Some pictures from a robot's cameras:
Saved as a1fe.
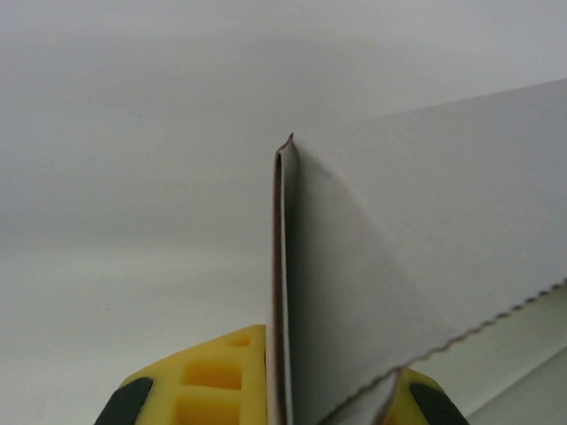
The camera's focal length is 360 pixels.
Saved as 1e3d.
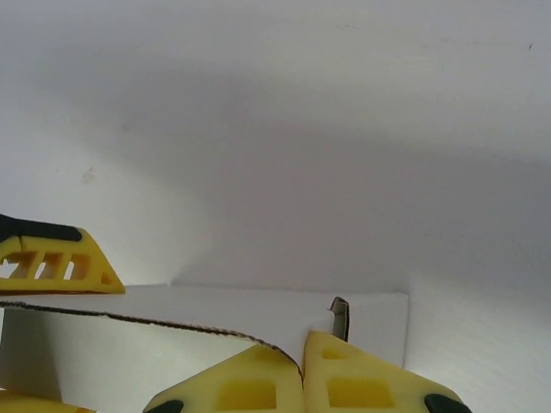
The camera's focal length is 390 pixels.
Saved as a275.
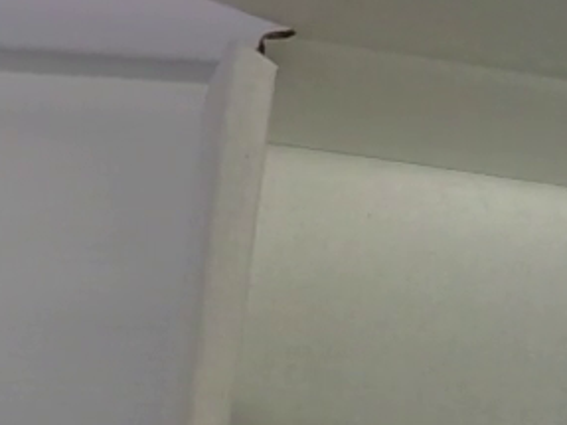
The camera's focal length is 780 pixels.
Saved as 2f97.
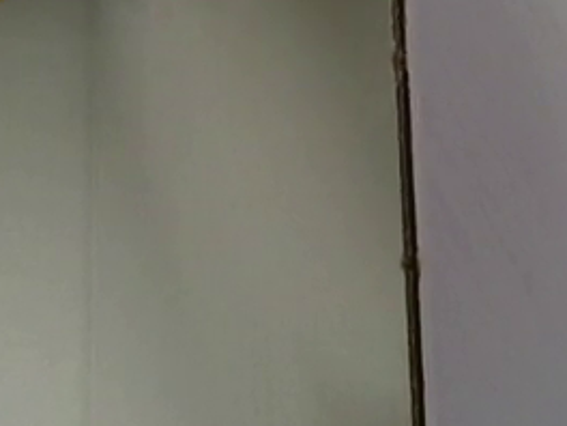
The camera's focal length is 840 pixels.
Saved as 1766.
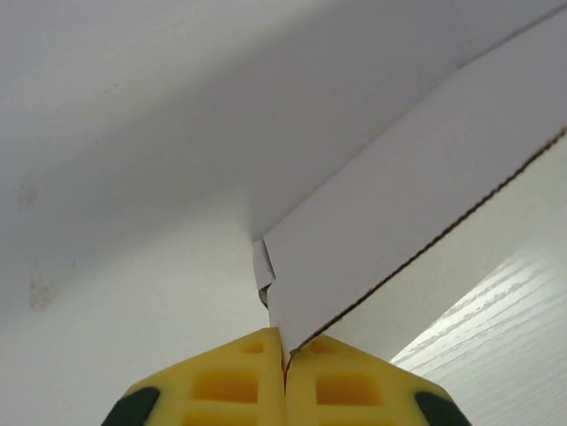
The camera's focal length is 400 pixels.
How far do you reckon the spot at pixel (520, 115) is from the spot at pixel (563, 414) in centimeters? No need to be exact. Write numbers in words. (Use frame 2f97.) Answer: Nine centimetres
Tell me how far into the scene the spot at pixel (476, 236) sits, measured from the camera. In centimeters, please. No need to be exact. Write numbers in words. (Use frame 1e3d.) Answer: Eighteen centimetres
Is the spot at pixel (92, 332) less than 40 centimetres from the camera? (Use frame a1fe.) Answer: Yep
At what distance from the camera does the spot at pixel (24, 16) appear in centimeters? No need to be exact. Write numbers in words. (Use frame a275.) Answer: Forty-six centimetres
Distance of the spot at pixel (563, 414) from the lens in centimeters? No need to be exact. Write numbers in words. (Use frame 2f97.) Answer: Twenty-four centimetres
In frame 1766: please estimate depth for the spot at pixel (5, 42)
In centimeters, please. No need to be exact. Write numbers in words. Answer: Twenty-one centimetres
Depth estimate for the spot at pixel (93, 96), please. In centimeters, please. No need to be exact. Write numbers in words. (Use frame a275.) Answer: Forty-three centimetres
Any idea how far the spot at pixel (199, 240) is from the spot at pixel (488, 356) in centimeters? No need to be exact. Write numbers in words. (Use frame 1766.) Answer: Seventeen centimetres
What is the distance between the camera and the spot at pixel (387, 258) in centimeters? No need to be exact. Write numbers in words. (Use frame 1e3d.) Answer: Twenty centimetres
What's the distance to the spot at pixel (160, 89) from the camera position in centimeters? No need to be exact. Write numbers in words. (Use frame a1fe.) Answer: Twenty-six centimetres
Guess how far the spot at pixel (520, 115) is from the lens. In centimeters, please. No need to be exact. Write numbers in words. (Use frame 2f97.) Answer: Twenty-six centimetres
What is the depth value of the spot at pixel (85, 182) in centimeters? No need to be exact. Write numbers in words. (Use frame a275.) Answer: Thirty-nine centimetres
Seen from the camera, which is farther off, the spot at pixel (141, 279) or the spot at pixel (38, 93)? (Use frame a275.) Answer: The spot at pixel (38, 93)
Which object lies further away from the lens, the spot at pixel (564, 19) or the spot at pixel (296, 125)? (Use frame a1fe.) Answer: The spot at pixel (564, 19)
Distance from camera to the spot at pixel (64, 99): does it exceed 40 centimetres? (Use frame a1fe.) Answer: Nope
